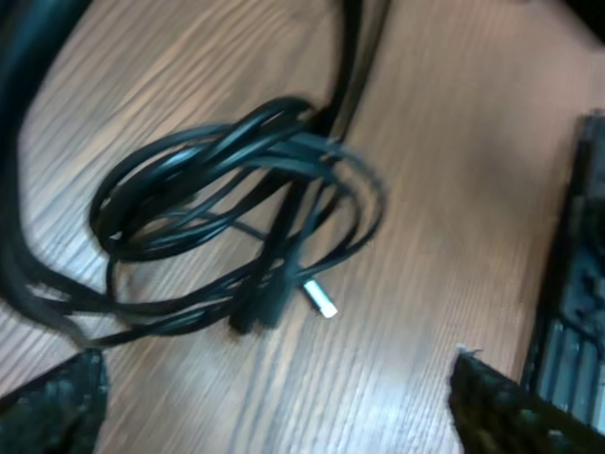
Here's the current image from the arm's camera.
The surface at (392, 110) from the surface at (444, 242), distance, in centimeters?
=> 12.2 cm
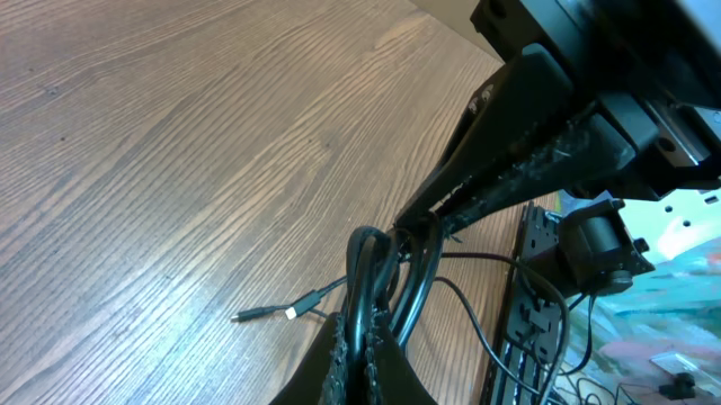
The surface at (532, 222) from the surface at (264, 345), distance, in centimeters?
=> 42.1 cm
